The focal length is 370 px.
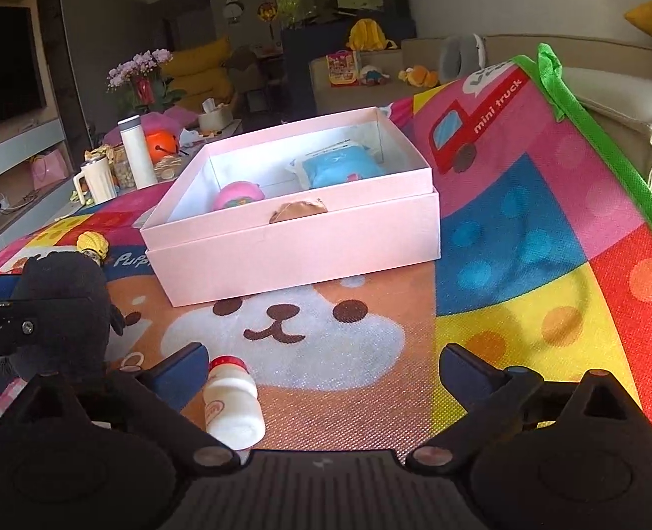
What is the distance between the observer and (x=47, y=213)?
6.947ft

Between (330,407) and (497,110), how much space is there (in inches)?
9.74

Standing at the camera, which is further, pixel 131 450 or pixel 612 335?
pixel 612 335

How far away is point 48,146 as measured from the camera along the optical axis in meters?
2.17

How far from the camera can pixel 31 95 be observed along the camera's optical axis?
6.538 ft

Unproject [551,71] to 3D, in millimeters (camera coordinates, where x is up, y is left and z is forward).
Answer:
(131, -155, 196)

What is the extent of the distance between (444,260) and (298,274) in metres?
0.10

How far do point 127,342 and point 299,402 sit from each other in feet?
0.45

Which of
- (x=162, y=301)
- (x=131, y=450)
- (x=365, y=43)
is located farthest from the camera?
(x=365, y=43)

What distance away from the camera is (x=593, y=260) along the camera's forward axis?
0.16m

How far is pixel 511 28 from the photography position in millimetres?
1253

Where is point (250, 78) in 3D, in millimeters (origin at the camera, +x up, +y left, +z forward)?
(2094, 850, 3784)

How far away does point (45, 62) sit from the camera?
6.709 feet

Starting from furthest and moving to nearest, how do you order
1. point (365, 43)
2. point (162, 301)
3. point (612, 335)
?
point (365, 43) → point (162, 301) → point (612, 335)

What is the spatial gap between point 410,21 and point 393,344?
9.274ft

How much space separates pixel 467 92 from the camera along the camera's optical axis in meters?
0.30

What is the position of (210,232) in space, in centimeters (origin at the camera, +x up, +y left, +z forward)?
(2.0, 7.2, 22.8)

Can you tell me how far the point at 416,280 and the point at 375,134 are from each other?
0.676 feet

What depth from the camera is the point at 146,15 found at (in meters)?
4.10

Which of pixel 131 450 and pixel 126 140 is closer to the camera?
pixel 131 450

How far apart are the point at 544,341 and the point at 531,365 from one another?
0.049 ft

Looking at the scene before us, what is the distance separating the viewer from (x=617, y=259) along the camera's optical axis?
0.476 ft

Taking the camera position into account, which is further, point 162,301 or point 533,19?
point 533,19
